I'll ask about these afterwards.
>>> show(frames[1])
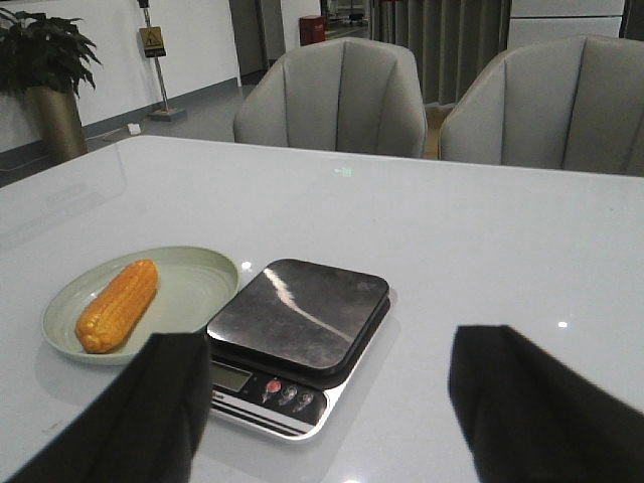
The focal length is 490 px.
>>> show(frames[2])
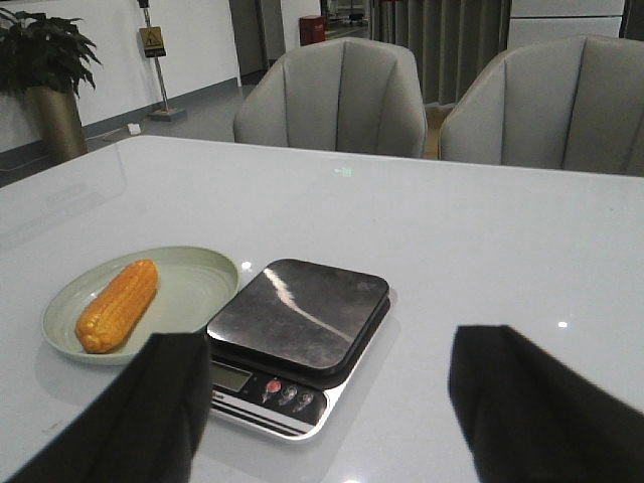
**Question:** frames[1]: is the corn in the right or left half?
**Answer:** Left

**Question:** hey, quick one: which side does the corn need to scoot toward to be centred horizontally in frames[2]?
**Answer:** Right

